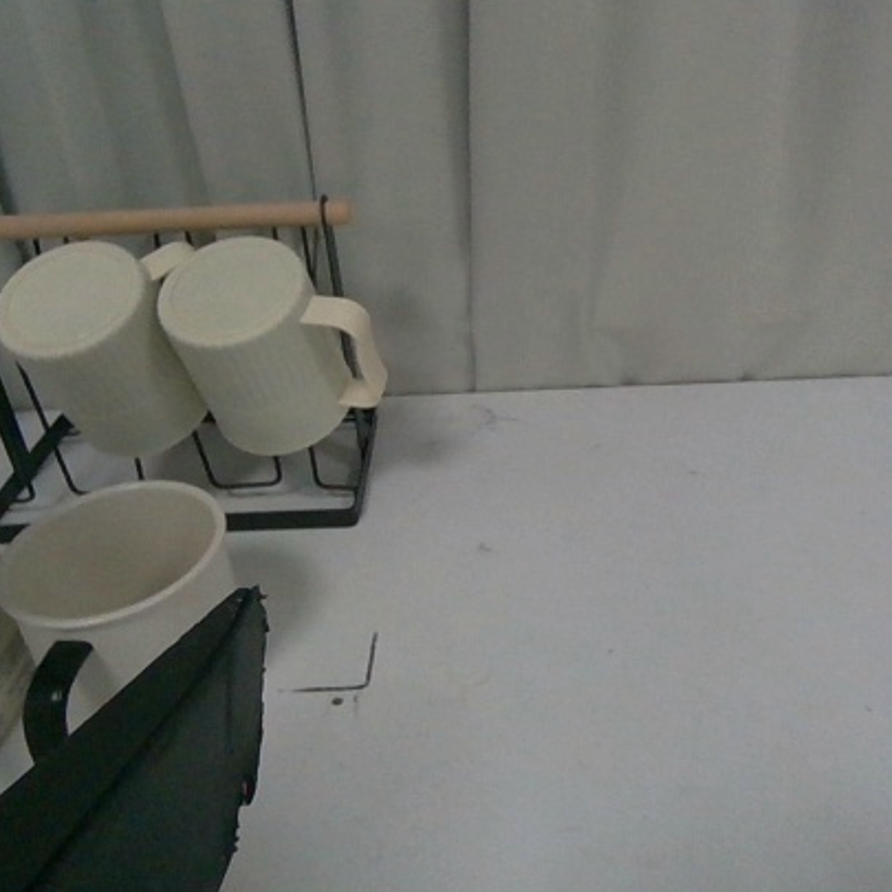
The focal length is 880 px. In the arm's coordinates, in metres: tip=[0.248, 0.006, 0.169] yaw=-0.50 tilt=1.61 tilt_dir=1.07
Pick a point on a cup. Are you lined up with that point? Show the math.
Cup: at (120, 560)
Going straight down, the gripper lands: below the image
Error right in the image ~ -0.209 m
Error up in the image ~ 0.260 m
Image right, in the arm's axes = (cos(yaw), sin(yaw)) = (cos(-0.50), sin(-0.50)) = (0.878, -0.479)
Image up, in the arm's axes = (-sin(yaw), cos(yaw)) = (0.479, 0.878)
Move = error right * image right + error up * image up = -0.209 * (0.878, -0.479) + 0.260 * (0.479, 0.878) = (-0.059, 0.328) m
Target = tip + move = (0.248, 0.006) + (-0.059, 0.328) = (0.189, 0.334) m
Distance to move = sqrt((-0.059)**2 + 0.328**2) = 0.333 m
Lined up (within 0.02 m)? 0.333 >= 0.02, so no
